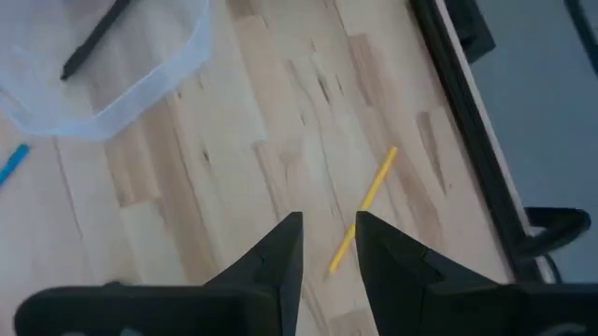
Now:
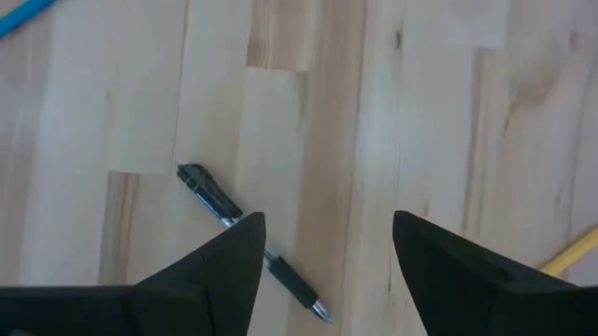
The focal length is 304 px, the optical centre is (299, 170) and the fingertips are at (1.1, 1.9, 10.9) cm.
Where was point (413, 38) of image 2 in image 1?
[215, 153]
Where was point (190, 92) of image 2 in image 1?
[90, 239]
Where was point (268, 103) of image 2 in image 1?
[142, 225]
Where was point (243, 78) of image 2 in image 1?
[121, 217]
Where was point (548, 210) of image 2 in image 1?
[329, 217]
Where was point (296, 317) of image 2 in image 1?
out of view
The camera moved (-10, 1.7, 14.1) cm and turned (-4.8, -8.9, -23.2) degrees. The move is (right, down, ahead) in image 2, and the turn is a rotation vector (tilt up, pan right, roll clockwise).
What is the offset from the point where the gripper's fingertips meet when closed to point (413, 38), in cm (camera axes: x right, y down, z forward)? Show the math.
Same point in image 1: (215, 153)
Lens distortion: small
With the camera's turn undone = (215, 153) rotated by (4.8, 8.9, 23.2) degrees = (280, 107)
Parallax in x = 280 - 413 = -133 px
Pixels from centre = 280 - 299 = -19 px
Depth = (focal length * move right - pixels from centre * move ahead) / parallax = (304 * (-10) - (-19) * 14.1) / (-133) = (-3040 - (-267.9)) / (-133) = -2772.1 / (-133) = 20.8 cm
Right of the camera = (x - centre x) * depth / focal length = (413 - 299) * 20.8 / 304 = 7.8 cm
Down from the camera = (y - centre y) * depth / focal length = (38 - 170) * 20.8 / 304 = -9.0 cm
Offset = (right, down, depth) - fingertips = (7.8, -9.0, 20.8) - (1.1, 1.9, 10.9) = (6.7, -10.9, 9.9) cm
Is that point where the fingertips would close? no
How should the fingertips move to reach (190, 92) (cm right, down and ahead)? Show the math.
Same point in image 1: (90, 239)
Lens distortion: small
With the camera's turn undone = (90, 239) rotated by (4.8, 8.9, 23.2) degrees = (149, 138)
Parallax in y = 138 - 92 = 46 px
Pixels from centre = 138 - 170 = -32 px
Depth = (focal length * move down - pixels from centre * move ahead) / parallax = (304 * 1.7 - (-32) * 14.1) / 46 = (516.8 - (-451.2)) / 46 = 968 / 46 = 21.0 cm
Right of the camera = (x - centre x) * depth / focal length = (190 - 299) * 21.0 / 304 = -7.5 cm
Down from the camera = (y - centre y) * depth / focal length = (92 - 170) * 21.0 / 304 = -5.4 cm
Offset = (right, down, depth) - fingertips = (-7.5, -5.4, 21.0) - (1.1, 1.9, 10.9) = (-8.6, -7.3, 10.1) cm
Is that point where the fingertips would close? no
